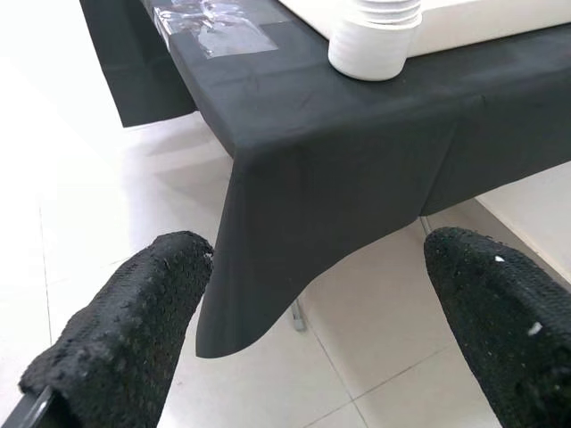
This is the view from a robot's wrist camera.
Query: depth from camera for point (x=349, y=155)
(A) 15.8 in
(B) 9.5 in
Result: B
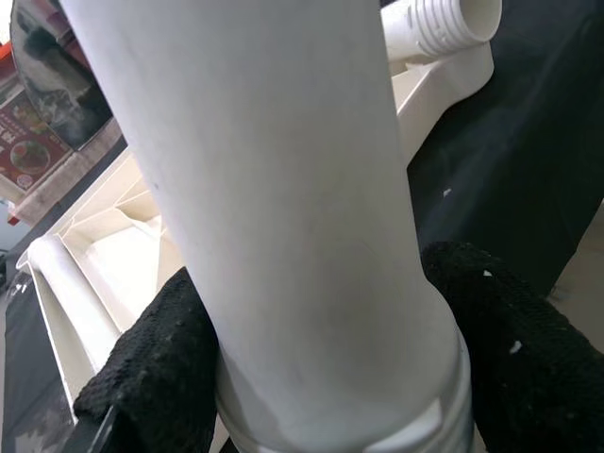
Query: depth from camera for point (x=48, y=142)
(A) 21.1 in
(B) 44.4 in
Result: B
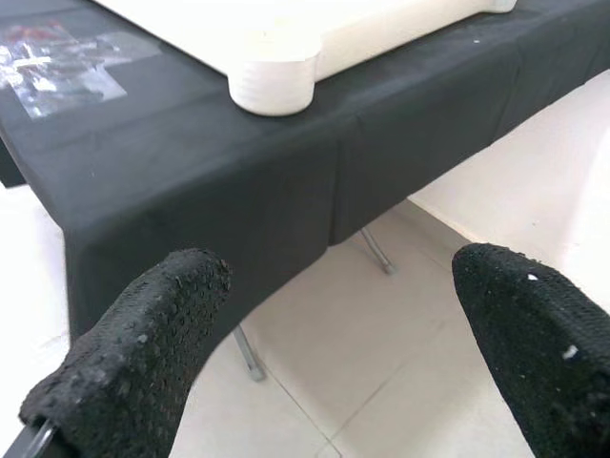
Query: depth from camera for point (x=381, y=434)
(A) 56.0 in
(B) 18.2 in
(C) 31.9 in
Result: C
